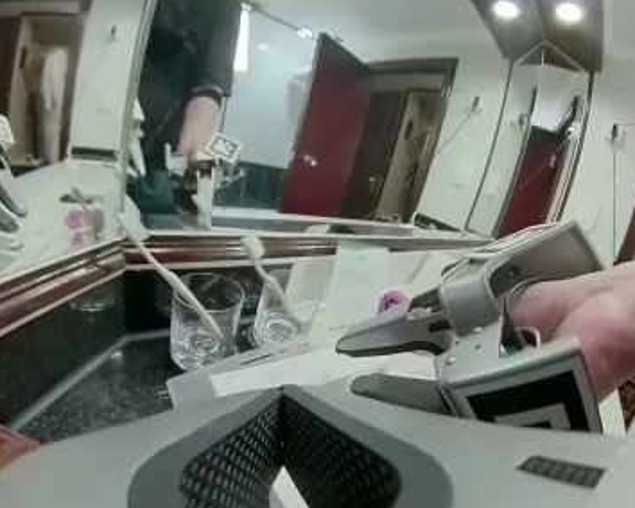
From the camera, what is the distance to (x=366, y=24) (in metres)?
1.659

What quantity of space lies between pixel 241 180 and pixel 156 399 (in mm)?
2628

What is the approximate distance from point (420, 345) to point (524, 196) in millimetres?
1553

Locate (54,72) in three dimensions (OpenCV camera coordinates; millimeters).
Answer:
(-2042, -1487, 1290)

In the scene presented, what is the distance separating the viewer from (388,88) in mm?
1952

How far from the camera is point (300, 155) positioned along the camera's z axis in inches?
70.31

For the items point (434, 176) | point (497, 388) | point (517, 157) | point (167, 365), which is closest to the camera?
point (497, 388)

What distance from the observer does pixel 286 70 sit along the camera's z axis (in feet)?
6.562

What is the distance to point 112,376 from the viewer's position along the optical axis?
0.217 m

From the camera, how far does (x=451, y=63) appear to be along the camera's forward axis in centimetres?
153.0

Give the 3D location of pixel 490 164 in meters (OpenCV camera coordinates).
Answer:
(1.034, -0.520, 1.456)

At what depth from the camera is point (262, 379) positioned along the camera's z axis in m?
0.225

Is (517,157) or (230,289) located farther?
(517,157)

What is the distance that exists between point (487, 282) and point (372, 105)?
2.428 metres

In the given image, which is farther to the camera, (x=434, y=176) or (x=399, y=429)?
(x=434, y=176)

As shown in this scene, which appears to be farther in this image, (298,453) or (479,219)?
(479,219)

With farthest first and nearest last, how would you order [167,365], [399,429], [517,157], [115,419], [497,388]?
[517,157], [167,365], [115,419], [497,388], [399,429]

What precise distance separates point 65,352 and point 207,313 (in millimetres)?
147

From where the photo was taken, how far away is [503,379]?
8.8 centimetres

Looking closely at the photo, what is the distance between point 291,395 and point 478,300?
98mm

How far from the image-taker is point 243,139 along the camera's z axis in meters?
2.150

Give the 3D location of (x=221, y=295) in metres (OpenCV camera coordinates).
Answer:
(-0.110, 0.048, 0.295)

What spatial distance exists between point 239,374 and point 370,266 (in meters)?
0.269
